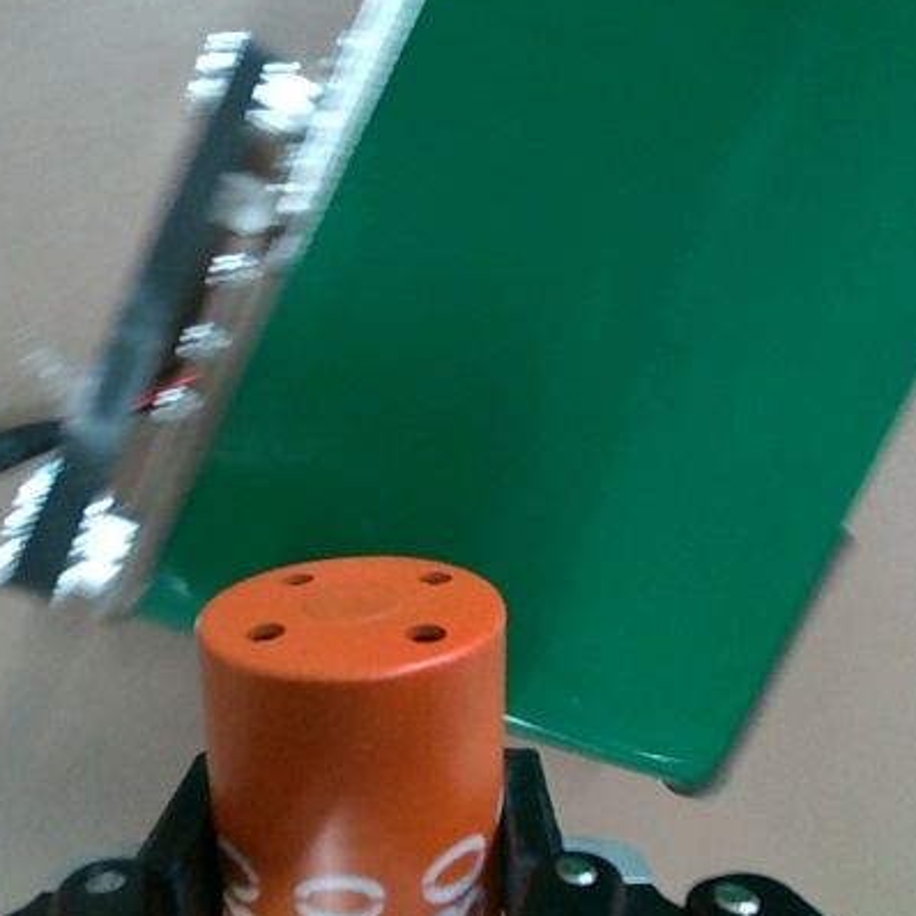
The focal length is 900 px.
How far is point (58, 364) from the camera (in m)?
0.227
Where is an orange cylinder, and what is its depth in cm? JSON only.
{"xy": [353, 670], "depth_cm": 11.1}
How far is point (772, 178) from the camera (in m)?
0.191
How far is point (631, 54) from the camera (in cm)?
17.7
